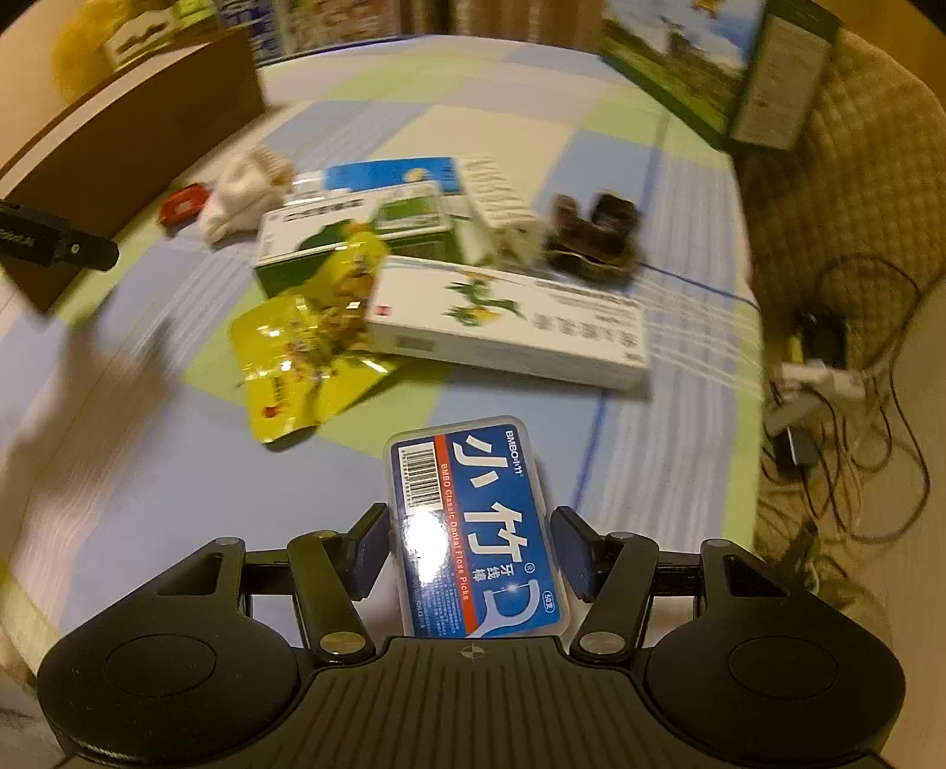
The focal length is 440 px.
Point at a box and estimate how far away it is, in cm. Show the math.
Position in the image: (454, 313)
Endpoints: (503, 370), (518, 274)
Size in the image = √((518 - 503)² + (370 - 274)²) = 97 px
Actual size ≈ 4.4 cm
Depth = focal length · actual size / size in the image = 440 · 4.4 / 97 = 20.0 cm
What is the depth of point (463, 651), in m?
0.06
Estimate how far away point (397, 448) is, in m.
0.14
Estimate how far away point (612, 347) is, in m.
0.19
